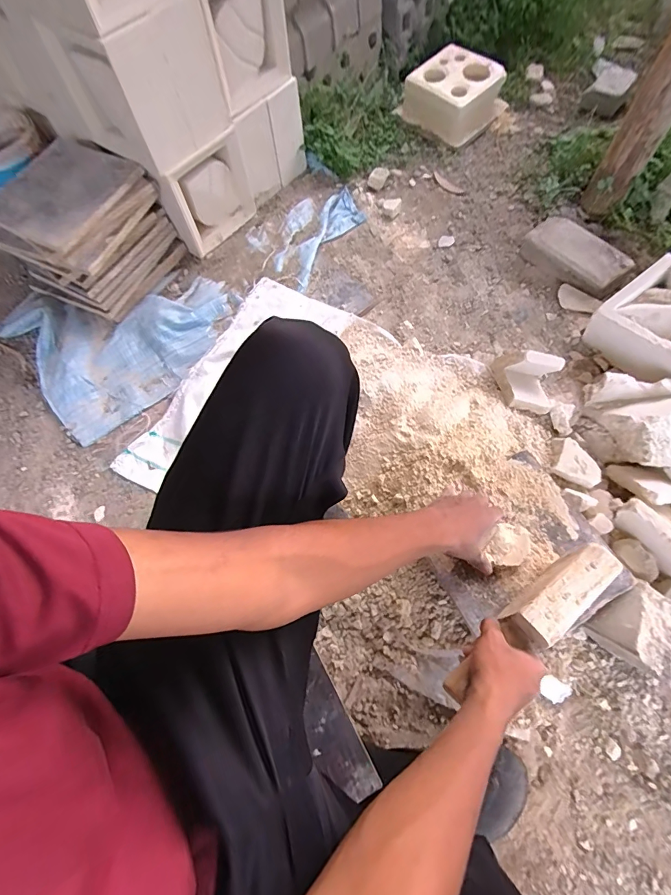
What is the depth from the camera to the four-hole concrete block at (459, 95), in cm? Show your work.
Opposite edges: (408, 74), (493, 119)
Actual span across the view ≈ 28.5 cm
Span in pixels = sqrt((493 - 408)^2 + (119 - 74)^2) = 96 px
Focal length ≈ 400 px
Distance from the camera = focal length * actual span / span in pixels = 400 * 28.5 / 96 = 118.8 cm
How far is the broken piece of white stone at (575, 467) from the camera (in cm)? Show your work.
Opposite edges: (552, 440), (597, 485)
Actual span across the view ≈ 11.0 cm
Span in pixels = sqrt((597 - 552)^2 + (485 - 440)^2) = 64 px
Distance from the camera = focal length * actual span / span in pixels = 400 * 11.0 / 64 = 68.8 cm
